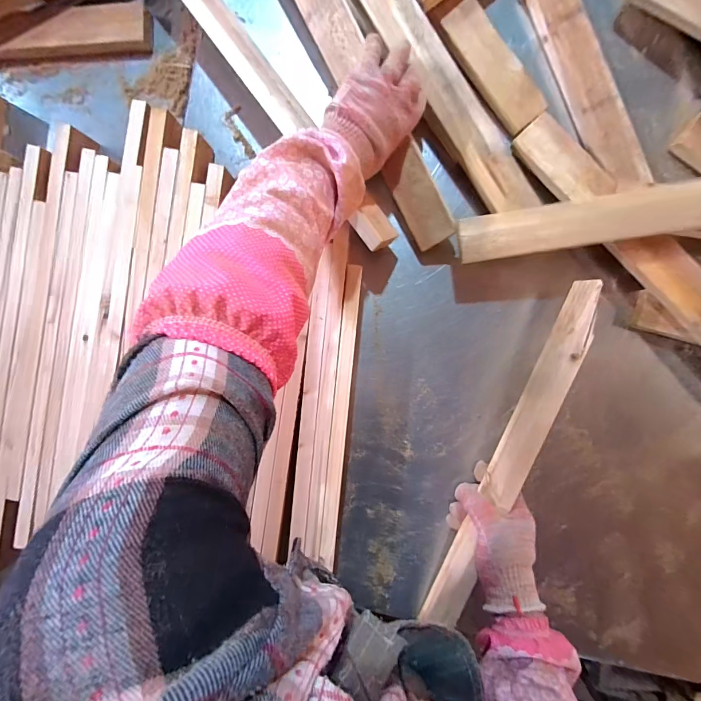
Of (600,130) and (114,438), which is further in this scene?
(600,130)

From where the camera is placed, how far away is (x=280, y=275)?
0.815 feet

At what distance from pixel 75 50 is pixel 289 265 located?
21.42 inches

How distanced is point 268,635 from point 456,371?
0.398 meters

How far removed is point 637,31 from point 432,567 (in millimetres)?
754

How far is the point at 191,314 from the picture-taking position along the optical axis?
216 mm

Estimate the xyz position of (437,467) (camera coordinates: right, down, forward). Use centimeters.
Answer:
(11.9, 15.9, 48.9)

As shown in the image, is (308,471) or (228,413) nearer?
(228,413)

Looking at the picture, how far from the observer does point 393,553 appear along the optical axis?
0.493 m

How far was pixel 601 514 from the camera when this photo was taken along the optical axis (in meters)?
0.487

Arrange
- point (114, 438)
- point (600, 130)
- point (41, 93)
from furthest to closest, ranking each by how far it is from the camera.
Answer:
point (41, 93), point (600, 130), point (114, 438)

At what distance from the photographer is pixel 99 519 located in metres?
0.139

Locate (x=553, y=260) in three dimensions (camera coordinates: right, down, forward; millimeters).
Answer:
(282, -124, 498)

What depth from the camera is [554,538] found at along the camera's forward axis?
1.567 feet

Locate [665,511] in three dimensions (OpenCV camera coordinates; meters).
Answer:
(0.417, 0.213, 0.475)

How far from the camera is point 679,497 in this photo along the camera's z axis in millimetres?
471

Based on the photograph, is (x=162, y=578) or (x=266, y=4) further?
(x=266, y=4)

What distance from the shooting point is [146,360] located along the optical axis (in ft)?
0.654

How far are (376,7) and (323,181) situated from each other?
277 millimetres

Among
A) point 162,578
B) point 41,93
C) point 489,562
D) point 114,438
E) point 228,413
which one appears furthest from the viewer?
point 41,93

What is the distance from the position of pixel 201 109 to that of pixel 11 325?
1.235 feet

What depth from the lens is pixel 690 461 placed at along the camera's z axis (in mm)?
469

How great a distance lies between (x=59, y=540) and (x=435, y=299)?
43.3cm
